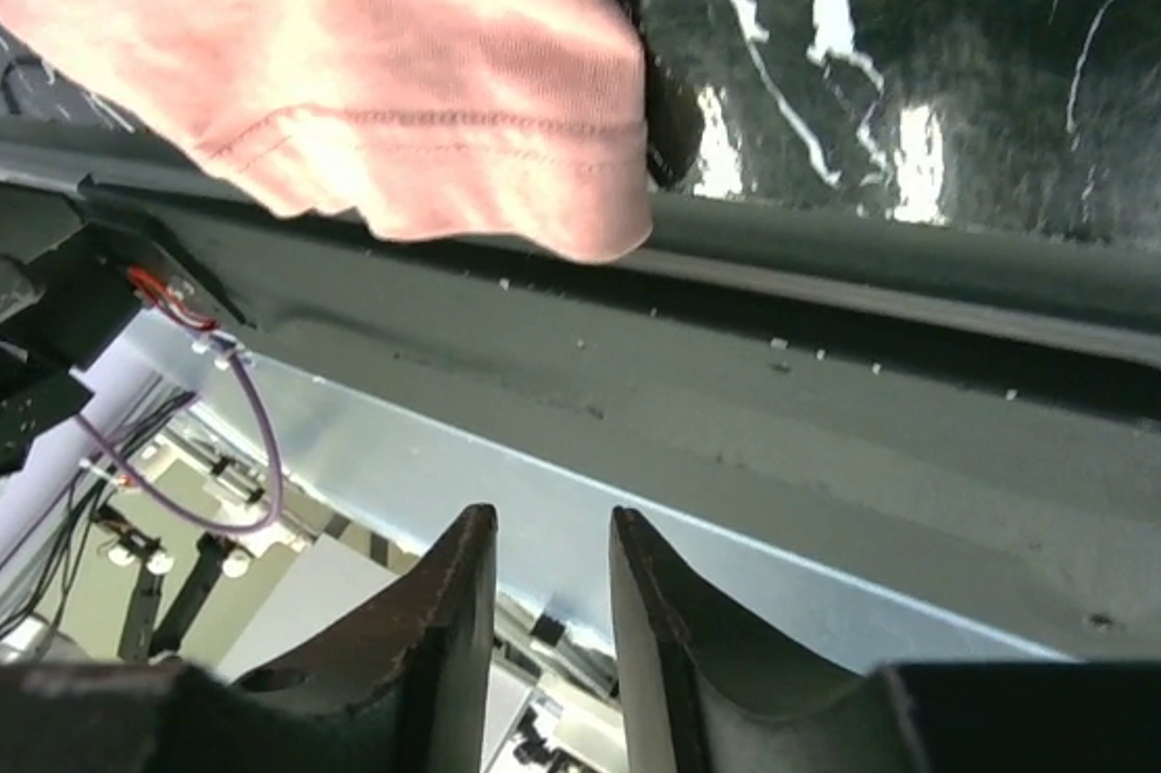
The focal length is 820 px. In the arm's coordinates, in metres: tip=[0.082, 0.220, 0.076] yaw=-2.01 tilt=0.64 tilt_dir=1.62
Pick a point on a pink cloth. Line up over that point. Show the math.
Pink cloth: at (430, 69)
Spot straight below the gripper: (738, 244)
Offset right in the picture ≈ -0.062 m
Offset up in the picture ≈ 0.033 m
Picture right, in the arm's axes = (cos(yaw), sin(yaw)) = (cos(-2.01), sin(-2.01)) = (-0.425, -0.905)
Picture up, in the arm's axes = (-sin(yaw), cos(yaw)) = (0.905, -0.425)
Move = offset right × picture right + offset up × picture up = -0.062 × (-0.425, -0.905) + 0.033 × (0.905, -0.425) = (0.056, 0.042) m
Goal = tip + move = (0.082, 0.220) + (0.056, 0.042) = (0.138, 0.262) m
Distance to move = √(0.056² + 0.042²) = 0.070 m
Lined up before moving (within 0.02 m)? 0.070 ≥ 0.02, so no
